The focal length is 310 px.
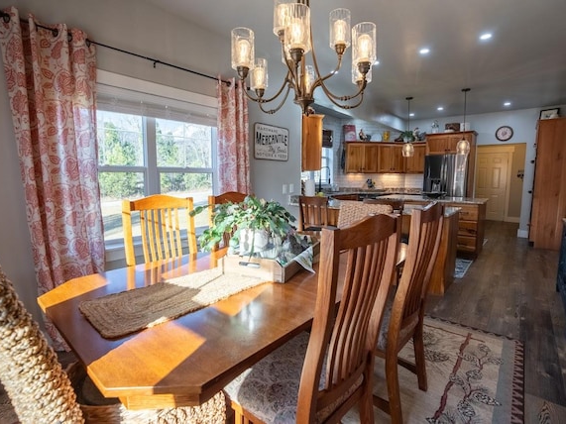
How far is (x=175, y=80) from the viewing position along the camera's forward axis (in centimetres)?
279

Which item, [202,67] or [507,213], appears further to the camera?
[507,213]

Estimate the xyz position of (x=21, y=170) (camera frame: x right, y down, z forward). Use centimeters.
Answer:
(-166, -26, 197)

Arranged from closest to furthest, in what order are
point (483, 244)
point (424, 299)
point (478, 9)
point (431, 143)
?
1. point (424, 299)
2. point (478, 9)
3. point (483, 244)
4. point (431, 143)

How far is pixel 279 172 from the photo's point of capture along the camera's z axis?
3953 mm

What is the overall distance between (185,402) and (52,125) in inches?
83.3

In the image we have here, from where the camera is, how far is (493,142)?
6.96 m

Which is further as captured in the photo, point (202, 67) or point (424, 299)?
point (202, 67)

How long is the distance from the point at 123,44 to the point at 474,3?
9.46 feet

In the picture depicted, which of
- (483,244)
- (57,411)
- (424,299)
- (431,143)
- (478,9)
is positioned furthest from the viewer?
(431,143)

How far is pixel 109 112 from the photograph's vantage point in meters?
2.46

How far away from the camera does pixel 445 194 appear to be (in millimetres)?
6362

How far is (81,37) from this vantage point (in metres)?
2.13

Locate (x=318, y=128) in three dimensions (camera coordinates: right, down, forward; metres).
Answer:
(0.53, -1.24, 4.50)

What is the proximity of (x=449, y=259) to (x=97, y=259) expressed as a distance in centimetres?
333

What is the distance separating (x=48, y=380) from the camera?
718 millimetres

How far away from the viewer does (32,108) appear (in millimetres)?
2002

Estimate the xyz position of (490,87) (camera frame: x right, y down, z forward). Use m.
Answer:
(3.36, -2.01, 4.88)

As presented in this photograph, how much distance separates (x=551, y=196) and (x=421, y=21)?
4.04m

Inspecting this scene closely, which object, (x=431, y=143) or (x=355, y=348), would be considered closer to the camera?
(x=355, y=348)

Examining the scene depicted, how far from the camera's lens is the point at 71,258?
216 cm

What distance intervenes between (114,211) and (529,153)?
25.7 ft

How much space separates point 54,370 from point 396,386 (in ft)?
4.27
